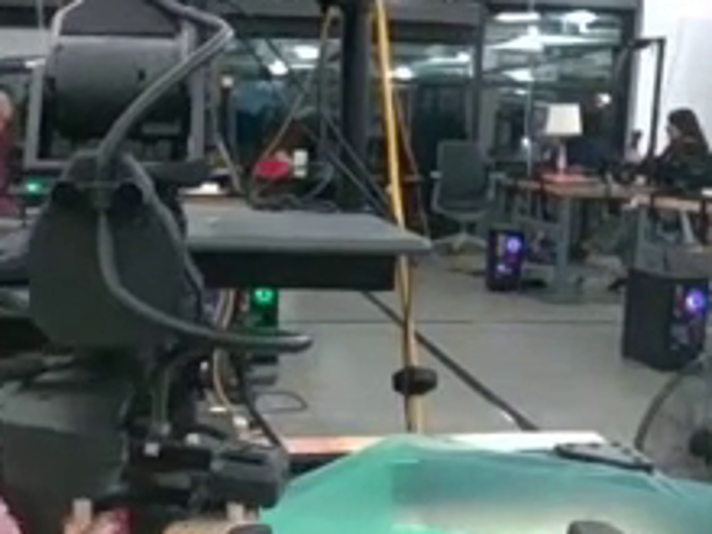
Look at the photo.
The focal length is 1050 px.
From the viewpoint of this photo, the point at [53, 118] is 0.5 m away.
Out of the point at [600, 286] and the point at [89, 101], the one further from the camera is the point at [600, 286].
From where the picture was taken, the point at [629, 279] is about 4.9 m away.
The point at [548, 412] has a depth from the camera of 3.9 m.
